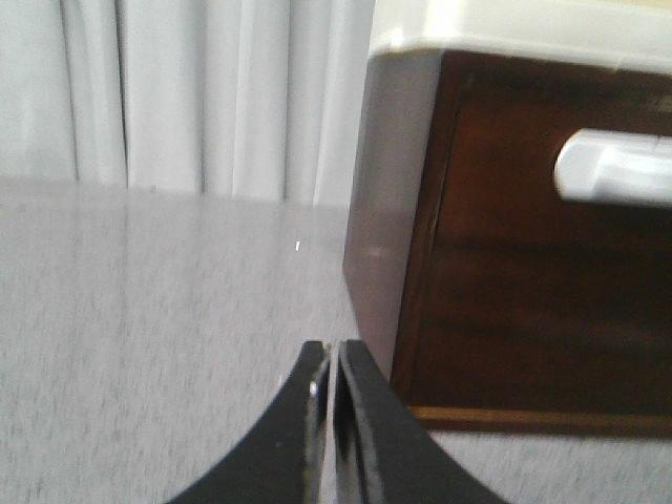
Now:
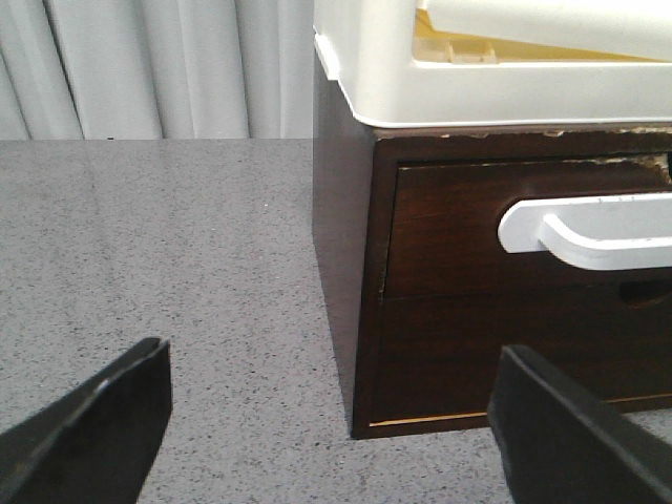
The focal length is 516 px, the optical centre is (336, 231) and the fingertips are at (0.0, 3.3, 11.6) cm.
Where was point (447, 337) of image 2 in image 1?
[497, 301]
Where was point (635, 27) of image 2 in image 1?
out of view
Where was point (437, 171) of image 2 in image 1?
[497, 94]
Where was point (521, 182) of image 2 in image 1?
[579, 114]
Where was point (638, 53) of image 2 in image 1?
out of view
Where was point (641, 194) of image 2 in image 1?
out of view
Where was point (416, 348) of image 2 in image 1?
[463, 309]
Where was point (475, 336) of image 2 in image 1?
[526, 304]
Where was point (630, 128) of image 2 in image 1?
out of view
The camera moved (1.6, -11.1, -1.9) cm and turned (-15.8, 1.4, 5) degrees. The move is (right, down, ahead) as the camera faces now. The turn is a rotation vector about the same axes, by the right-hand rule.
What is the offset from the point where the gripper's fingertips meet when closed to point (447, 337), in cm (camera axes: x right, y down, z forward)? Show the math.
Same point in image 1: (497, 301)
Lens distortion: small
Corrected for the turn = (497, 301) rotated by (15.8, -1.4, -5) degrees = (483, 144)
Parallax in y = 144 − 337 = -193 px
Pixels from centre = 144 − 231 = -87 px
Depth = (focal length × move down − pixels from centre × move ahead) ÷ parallax = (516 × (-11.1) − (-87) × (-1.9)) ÷ (-193) = (-5727.6 − 165.3) ÷ (-193) = -5892.9 ÷ (-193) = 30.5 cm
Right of the camera = (x − centre x) × depth ÷ focal length = (447 − 336) × 30.5 ÷ 516 = 6.6 cm
Down from the camera = (y − centre y) × depth ÷ focal length = (337 − 231) × 30.5 ÷ 516 = 6.3 cm
Offset = (right, down, depth) − fingertips = (6.6, 6.3, 30.5) − (0.0, 3.3, 11.6) = (6.6, 3.0, 18.9) cm
Between the fingers? no
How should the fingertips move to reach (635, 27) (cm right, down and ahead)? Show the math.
Same point in image 1: out of view, so can't triangulate
Depth ≈ 22.7 cm
Right of the camera ≈ 13.0 cm
Down from the camera ≈ -8.8 cm
Offset = (right, down, depth) − fingertips = (13.0, -8.8, 22.7) − (0.0, 3.3, 11.6) = (13.0, -12.1, 11.1) cm
Between the fingers? no
